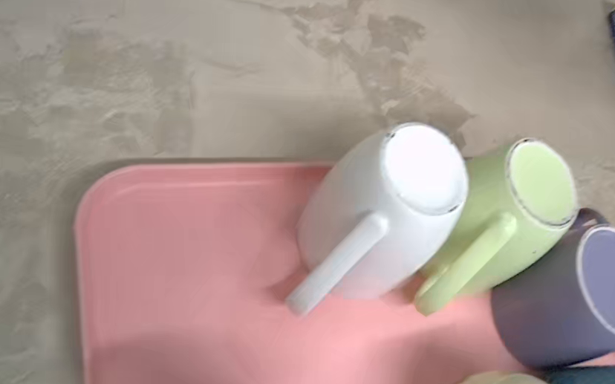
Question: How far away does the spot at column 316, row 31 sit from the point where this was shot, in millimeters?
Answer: 416 millimeters

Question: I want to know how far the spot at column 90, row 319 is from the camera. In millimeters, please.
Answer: 284 millimeters

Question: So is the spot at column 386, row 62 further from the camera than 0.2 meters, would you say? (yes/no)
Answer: yes

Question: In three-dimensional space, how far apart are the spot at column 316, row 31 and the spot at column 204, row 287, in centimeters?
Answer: 21.4 centimeters

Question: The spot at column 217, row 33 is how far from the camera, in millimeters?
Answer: 388 millimeters

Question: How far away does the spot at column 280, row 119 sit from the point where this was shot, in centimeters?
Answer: 37.3 centimeters

